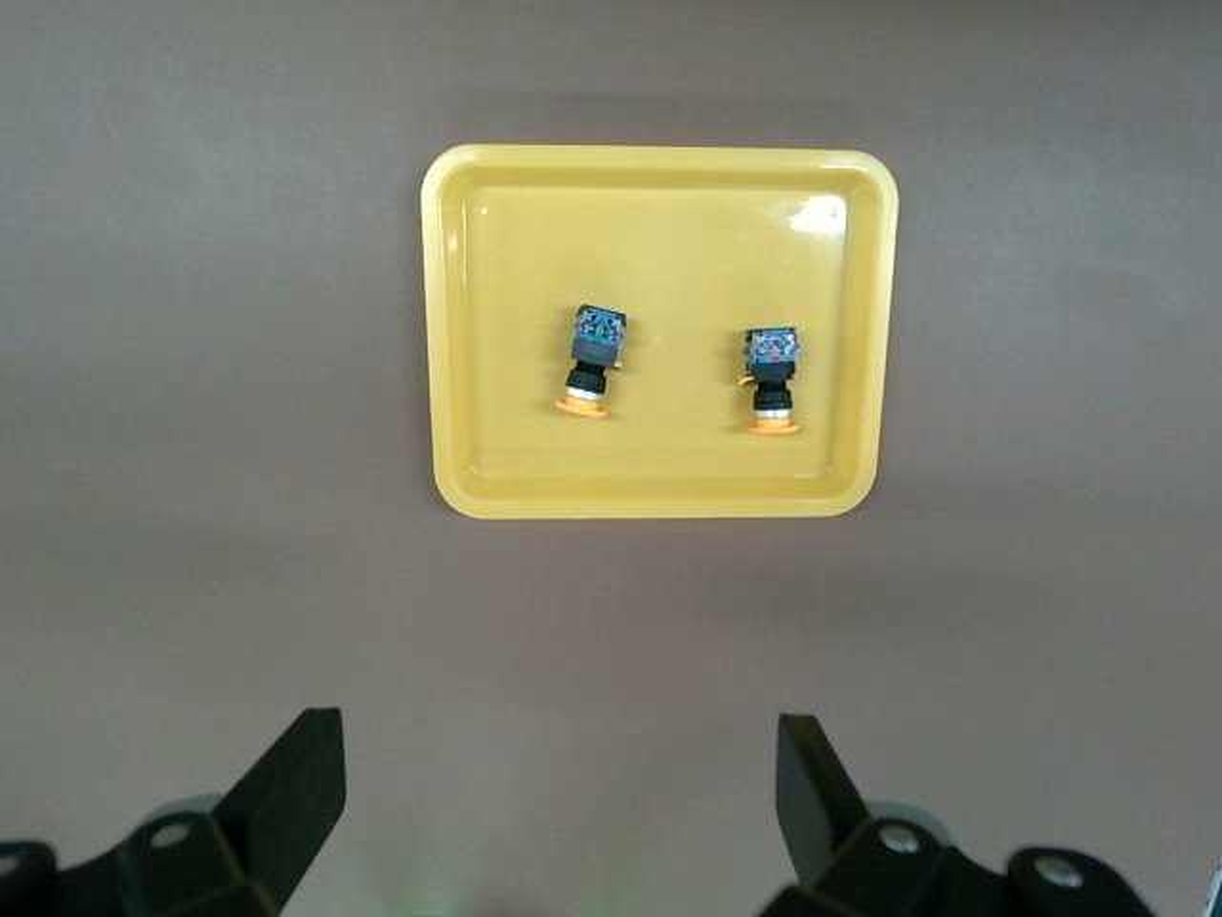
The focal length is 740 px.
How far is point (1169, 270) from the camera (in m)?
0.563
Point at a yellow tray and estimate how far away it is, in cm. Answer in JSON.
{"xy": [671, 230], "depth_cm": 54.3}
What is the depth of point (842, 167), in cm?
51.5
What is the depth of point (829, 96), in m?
0.525
